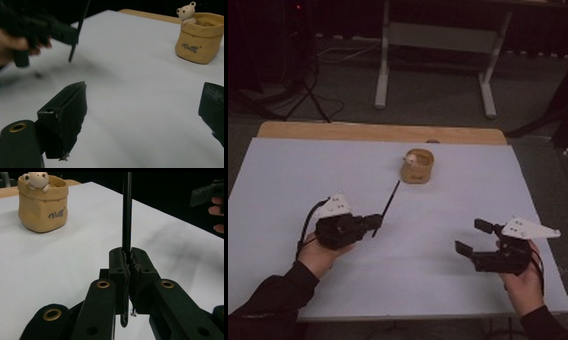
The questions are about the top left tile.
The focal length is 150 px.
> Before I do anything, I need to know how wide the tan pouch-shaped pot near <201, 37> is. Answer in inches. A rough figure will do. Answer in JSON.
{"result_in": 3}
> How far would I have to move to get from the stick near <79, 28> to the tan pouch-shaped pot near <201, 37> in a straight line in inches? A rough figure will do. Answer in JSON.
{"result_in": 8}
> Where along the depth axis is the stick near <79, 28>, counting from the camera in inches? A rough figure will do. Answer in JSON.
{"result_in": 9}
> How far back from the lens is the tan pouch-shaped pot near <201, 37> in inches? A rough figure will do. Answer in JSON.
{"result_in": 11}
